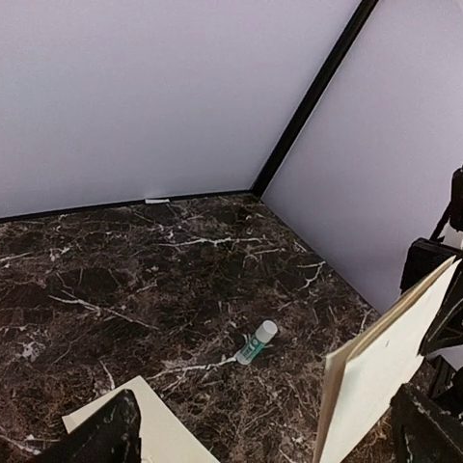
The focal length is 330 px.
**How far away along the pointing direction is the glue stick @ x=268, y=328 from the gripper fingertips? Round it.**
~0.29 metres

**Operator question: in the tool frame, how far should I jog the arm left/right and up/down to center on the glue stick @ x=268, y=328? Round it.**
right by 0.01 metres; down by 0.21 metres

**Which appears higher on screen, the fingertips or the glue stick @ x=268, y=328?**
the glue stick @ x=268, y=328

